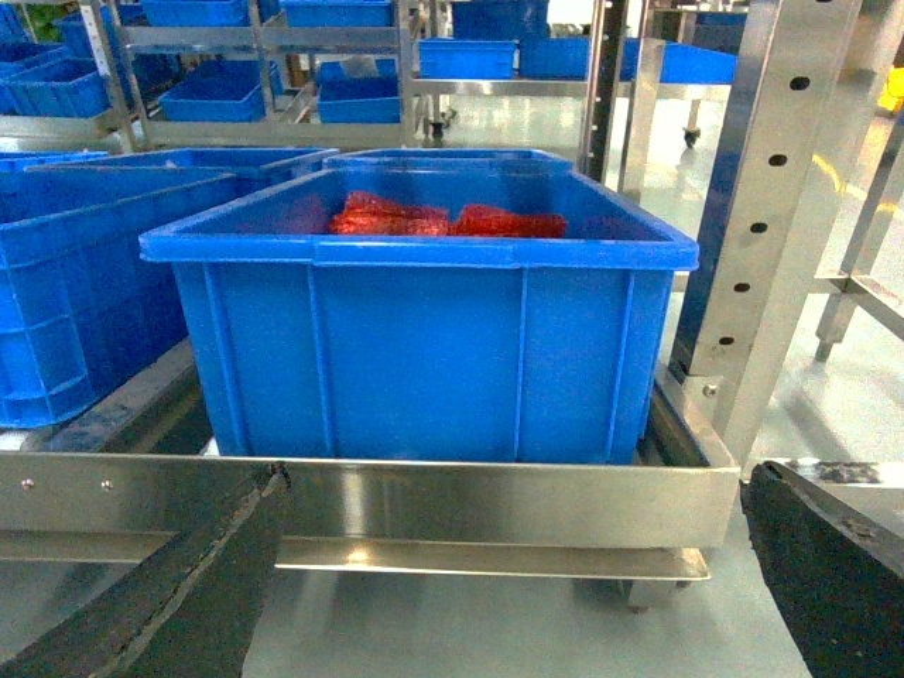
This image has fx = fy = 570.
Query: How distant is the blue bin at (449, 349) from the gripper fingertips in centimeters? Number only.
Result: 27.6
